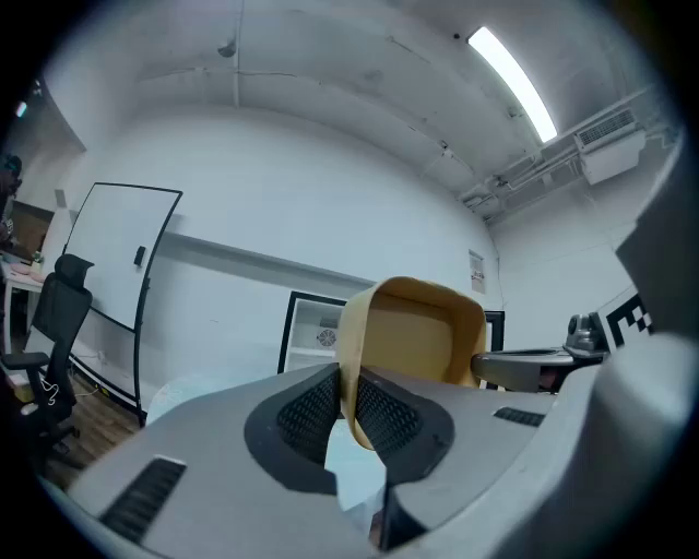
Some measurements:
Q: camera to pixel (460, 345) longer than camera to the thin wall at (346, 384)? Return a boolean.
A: true
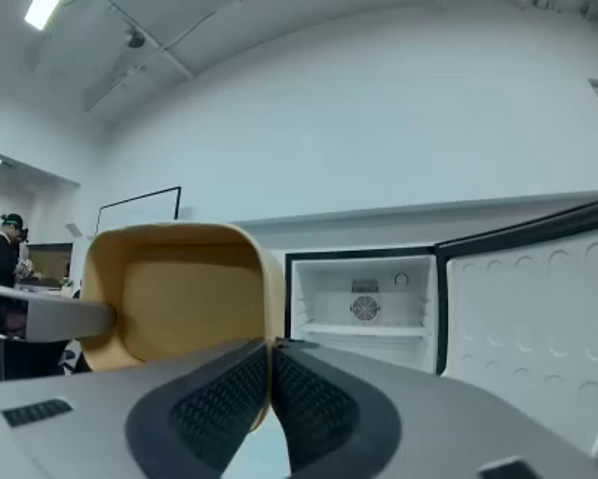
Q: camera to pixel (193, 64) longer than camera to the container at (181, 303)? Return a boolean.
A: true
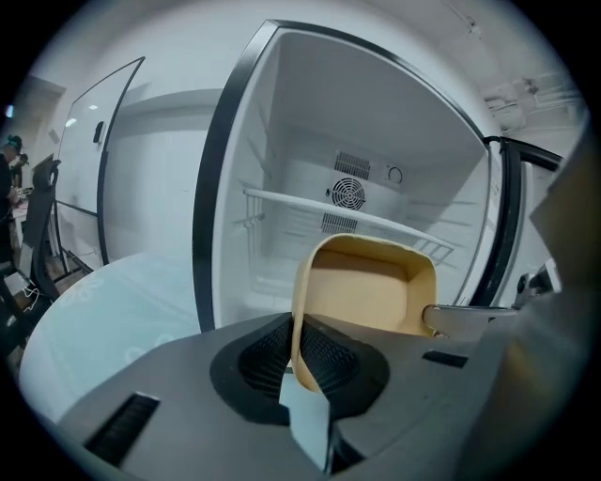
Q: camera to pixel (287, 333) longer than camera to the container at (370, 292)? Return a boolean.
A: false
